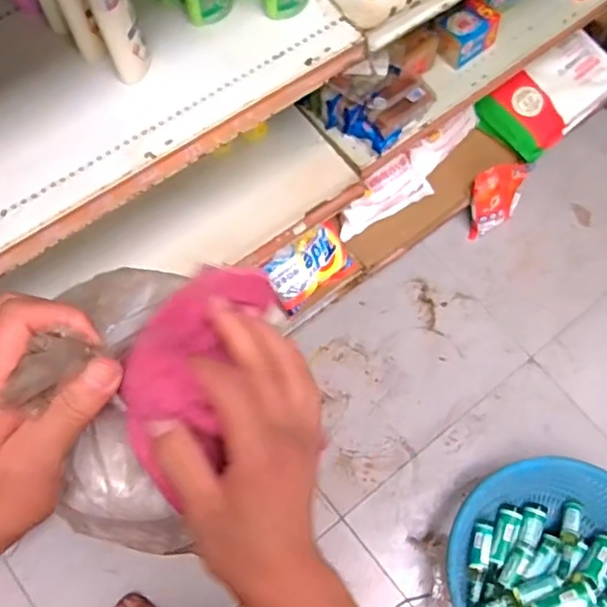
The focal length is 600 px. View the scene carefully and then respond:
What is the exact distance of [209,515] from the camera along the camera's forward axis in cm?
29.6

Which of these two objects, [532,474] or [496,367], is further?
[496,367]

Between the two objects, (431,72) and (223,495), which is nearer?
(223,495)

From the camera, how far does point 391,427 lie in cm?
133.4

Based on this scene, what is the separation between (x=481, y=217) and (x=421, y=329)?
315 millimetres

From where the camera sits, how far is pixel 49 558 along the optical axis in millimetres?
1195

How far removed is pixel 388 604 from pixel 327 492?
0.859 feet

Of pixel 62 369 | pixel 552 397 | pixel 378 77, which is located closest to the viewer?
pixel 62 369

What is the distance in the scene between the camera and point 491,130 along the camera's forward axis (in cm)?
144.8

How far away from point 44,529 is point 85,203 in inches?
31.13

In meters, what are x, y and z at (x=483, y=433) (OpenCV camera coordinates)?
(0.414, 0.298, 1.319)

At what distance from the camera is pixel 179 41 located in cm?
85.0

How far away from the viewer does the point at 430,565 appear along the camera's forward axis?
3.888 feet

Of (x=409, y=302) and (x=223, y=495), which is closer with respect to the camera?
(x=223, y=495)

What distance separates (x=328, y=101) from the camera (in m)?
1.083

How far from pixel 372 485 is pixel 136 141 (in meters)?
0.869

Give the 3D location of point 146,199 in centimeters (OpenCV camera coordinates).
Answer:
(-26.1, -17.2, 106.5)

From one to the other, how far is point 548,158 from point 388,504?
3.134 ft

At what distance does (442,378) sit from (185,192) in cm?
69.7

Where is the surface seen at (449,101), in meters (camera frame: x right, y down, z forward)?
(0.284, -0.384, 1.174)

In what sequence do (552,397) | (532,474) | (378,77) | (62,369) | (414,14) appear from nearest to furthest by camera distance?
(62,369)
(414,14)
(378,77)
(532,474)
(552,397)

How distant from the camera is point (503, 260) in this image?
1.467 m

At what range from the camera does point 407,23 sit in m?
0.866
